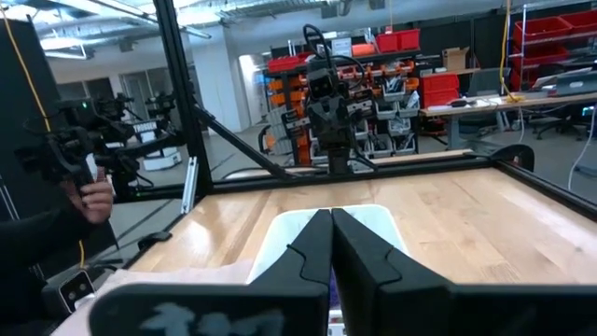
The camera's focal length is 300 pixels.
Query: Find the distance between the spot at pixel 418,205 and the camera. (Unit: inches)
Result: Its depth is about 24 in.
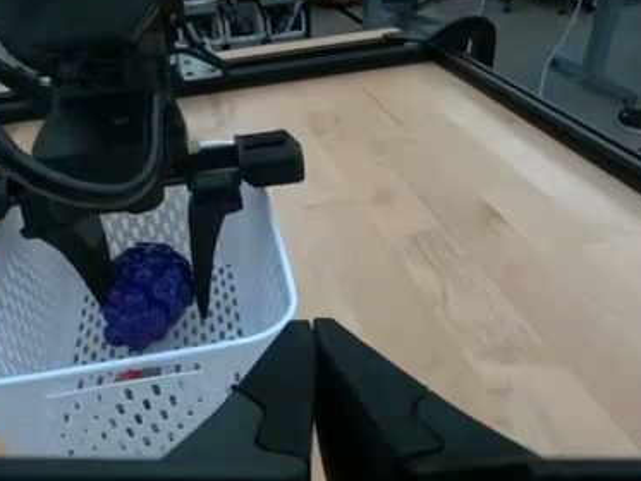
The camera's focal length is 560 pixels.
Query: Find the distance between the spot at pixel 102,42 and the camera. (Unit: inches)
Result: Its depth is about 8 in.
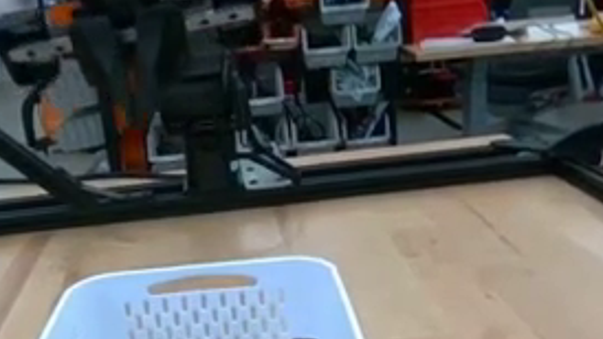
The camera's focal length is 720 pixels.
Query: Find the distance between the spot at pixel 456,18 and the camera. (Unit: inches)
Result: Its depth is about 124 in.
